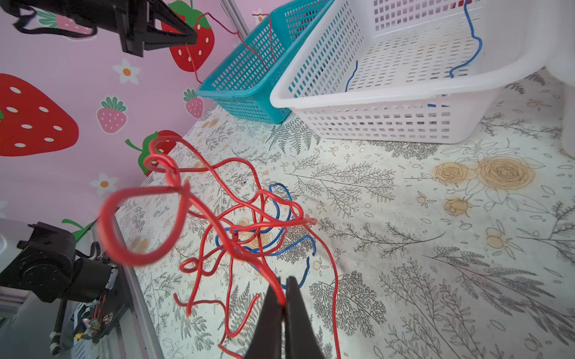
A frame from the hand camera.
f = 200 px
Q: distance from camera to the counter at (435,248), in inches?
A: Roughly 7.5 in
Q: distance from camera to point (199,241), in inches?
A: Roughly 13.8 in
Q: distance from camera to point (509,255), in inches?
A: Roughly 6.6 in
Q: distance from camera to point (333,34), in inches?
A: Roughly 14.8 in
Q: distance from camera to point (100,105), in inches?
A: Roughly 21.8 in
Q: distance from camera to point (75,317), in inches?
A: Roughly 14.7 in
